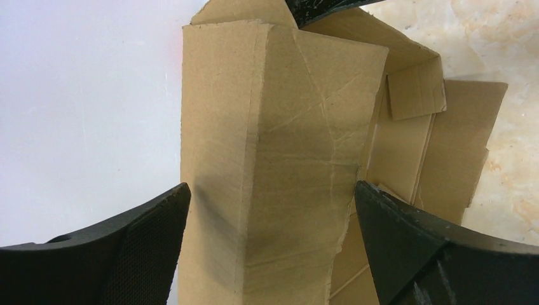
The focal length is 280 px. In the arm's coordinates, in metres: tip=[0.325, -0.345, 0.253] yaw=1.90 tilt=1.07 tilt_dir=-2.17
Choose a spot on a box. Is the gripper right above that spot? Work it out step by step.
Box: at (279, 159)
Spot straight below the gripper: (273, 188)
Offset right in the picture ≈ 0.022 m
Offset up in the picture ≈ 0.019 m
Picture right, in the arm's axes = (cos(yaw), sin(yaw)) = (cos(1.90), sin(1.90)) = (-0.323, 0.946)
Picture up, in the arm's axes = (-sin(yaw), cos(yaw)) = (-0.946, -0.323)
Move = offset right × picture right + offset up × picture up = 0.022 × (-0.323, 0.946) + 0.019 × (-0.946, -0.323) = (-0.025, 0.015) m
Target = tip + move = (0.325, -0.345) + (-0.025, 0.015) = (0.300, -0.330) m
Distance to move = √((-0.025)² + 0.015²) = 0.029 m
Lined up (within 0.02 m)? 0.029 ≥ 0.02, so no
